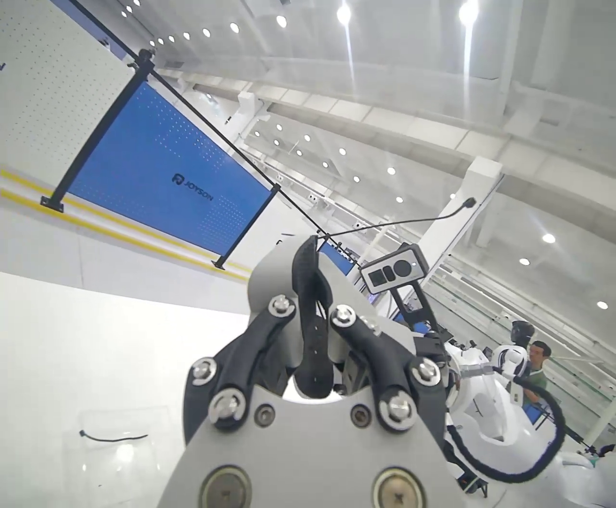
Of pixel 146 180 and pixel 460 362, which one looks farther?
pixel 146 180

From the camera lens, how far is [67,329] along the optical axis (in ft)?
0.969

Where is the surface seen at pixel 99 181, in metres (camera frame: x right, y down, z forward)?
(-1.479, -0.501, 1.509)

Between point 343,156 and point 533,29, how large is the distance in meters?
4.098

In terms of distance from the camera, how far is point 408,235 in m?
5.778

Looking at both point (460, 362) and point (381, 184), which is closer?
point (460, 362)

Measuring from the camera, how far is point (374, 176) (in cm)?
599.4

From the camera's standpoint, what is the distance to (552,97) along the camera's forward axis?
3398 mm

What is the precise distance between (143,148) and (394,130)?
15.383ft

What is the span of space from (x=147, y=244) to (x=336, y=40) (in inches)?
198.76

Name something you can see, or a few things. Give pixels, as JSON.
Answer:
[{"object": "zip tie", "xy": [385, 224]}]

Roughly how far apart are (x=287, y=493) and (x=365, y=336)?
0.156 feet

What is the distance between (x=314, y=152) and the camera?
20.545 ft

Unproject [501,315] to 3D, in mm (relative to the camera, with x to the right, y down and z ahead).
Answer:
(4705, 1536, 5570)

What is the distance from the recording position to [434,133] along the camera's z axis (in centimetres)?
452.4

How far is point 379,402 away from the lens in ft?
0.192

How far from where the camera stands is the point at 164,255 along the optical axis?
1921 millimetres

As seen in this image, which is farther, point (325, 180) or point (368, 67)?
point (325, 180)
